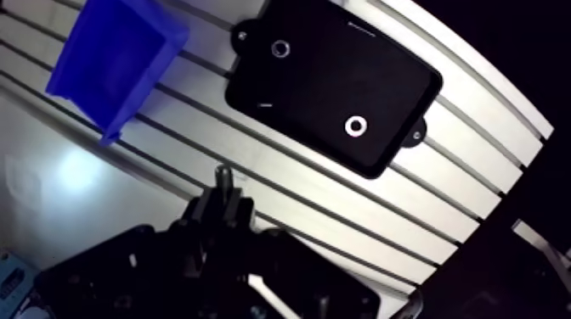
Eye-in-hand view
1. camera to pixel (10,214) distance pls
Measure in cm.
approx. 49.2 cm
2. camera to pixel (381,185) distance pls
Measure in cm.
approx. 39.6 cm
3. camera to pixel (307,20) distance pls
Measure in cm.
approx. 30.7 cm
4. camera to pixel (425,272) distance pls
Measure in cm.
approx. 46.0 cm
5. camera to pixel (251,190) distance pls
Measure in cm.
approx. 41.6 cm
